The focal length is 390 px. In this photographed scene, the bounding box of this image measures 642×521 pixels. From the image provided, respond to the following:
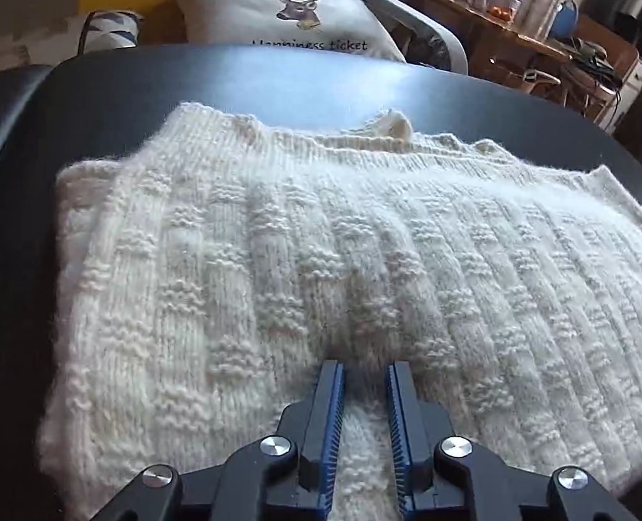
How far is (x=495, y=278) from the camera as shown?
15.0 centimetres

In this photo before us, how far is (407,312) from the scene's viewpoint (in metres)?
0.130

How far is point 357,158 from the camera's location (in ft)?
0.682

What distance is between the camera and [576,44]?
1377 mm

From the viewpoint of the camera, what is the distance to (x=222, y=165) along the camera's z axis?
17.1 cm

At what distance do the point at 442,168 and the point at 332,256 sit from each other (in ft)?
0.414

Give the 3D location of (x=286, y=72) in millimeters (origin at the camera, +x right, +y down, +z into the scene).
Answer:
(-37, -180, 338)

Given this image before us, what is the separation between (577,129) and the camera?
47.6 centimetres

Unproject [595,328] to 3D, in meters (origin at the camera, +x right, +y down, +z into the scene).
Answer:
(0.128, 0.032, 0.145)

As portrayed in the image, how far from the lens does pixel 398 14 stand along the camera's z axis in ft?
2.636

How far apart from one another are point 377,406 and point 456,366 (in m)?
0.031

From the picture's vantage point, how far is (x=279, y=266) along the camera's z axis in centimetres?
13.6

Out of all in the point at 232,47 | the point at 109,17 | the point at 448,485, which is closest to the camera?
the point at 448,485

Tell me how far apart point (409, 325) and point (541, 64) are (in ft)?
5.434

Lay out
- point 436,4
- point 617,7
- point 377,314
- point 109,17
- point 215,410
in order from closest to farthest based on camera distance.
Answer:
point 215,410
point 377,314
point 109,17
point 436,4
point 617,7

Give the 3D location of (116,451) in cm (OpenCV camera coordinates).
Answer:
(-6.1, 5.4, 9.0)

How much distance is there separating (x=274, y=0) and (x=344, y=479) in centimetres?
91.5

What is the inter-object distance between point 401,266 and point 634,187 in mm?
491

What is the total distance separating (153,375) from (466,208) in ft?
0.513

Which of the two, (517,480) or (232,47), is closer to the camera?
(517,480)

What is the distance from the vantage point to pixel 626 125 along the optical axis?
195.4cm

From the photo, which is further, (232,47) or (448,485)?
(232,47)

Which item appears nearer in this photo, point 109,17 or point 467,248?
point 467,248
